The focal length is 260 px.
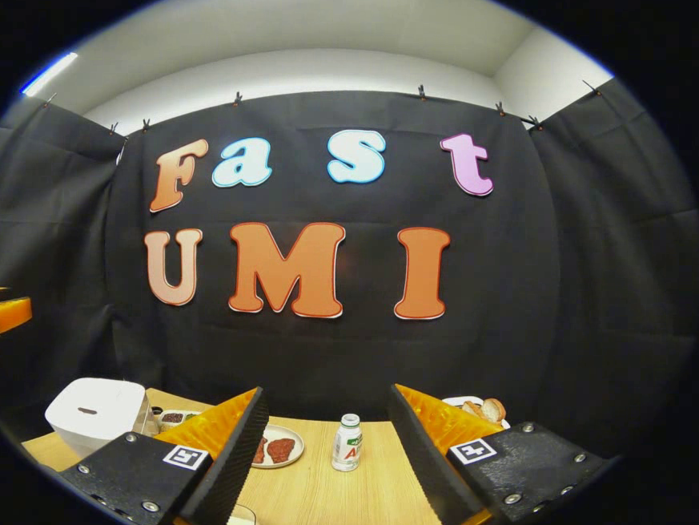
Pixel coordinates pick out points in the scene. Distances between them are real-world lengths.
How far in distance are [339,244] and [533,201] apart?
2.666 ft

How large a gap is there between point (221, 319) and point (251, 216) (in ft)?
1.335

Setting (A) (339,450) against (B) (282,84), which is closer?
(A) (339,450)

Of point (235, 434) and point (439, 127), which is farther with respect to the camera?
point (439, 127)

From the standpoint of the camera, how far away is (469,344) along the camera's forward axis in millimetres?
760

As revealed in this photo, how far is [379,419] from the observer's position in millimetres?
735

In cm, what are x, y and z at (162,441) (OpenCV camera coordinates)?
(-6.9, 7.7, 5.4)

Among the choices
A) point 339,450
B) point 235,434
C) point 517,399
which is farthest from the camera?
point 517,399

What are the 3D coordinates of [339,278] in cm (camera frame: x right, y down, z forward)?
(-3.1, 5.5, 77.6)

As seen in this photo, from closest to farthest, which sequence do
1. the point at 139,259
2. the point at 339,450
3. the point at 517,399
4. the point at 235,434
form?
the point at 235,434 → the point at 339,450 → the point at 517,399 → the point at 139,259

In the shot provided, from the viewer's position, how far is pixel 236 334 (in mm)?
770

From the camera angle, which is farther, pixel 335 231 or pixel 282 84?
pixel 282 84

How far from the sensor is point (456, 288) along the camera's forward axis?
2.552 ft

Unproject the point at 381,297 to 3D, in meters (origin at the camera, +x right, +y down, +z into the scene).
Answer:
(0.098, 0.120, 0.771)

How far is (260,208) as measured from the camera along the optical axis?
0.796 m

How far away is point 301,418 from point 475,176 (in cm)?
117.1

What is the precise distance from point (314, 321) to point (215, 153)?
2.635 ft

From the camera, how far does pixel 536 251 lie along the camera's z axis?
789 millimetres

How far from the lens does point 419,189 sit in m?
0.812

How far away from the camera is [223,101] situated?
0.900 m

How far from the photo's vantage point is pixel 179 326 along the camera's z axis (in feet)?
2.569

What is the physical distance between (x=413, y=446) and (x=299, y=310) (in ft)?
2.323

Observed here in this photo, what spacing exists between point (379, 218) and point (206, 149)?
74.4 centimetres
